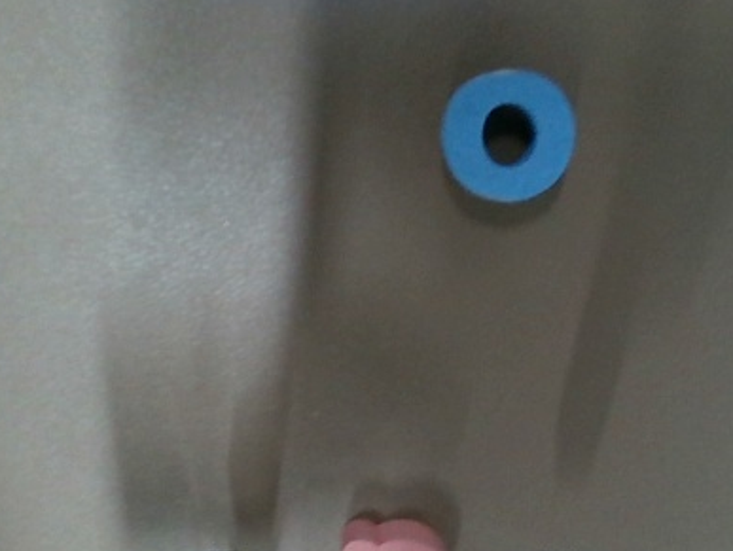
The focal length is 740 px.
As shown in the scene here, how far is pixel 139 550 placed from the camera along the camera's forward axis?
16.3 centimetres

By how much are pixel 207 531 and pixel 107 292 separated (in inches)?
2.21

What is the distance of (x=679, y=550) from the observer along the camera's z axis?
165 mm

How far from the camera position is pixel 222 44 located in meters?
0.140

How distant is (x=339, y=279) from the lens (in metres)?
0.150

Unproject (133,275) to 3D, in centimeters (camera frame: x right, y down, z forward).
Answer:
(-4.6, 0.0, 15.0)

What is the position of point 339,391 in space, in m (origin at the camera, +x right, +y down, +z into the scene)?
(-0.005, 0.024, 0.155)

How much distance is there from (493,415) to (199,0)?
101 mm

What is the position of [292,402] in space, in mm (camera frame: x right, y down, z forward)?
(-15, 27, 156)

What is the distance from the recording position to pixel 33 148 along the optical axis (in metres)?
0.144

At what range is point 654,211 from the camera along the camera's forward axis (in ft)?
0.484

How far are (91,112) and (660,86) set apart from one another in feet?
0.358

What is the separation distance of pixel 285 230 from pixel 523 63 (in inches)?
2.23

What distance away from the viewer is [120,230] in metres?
0.148

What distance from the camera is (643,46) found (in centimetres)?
14.1

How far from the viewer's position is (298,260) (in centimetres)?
14.9

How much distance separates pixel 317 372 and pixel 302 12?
7.0 cm

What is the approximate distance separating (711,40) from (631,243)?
4.2 centimetres
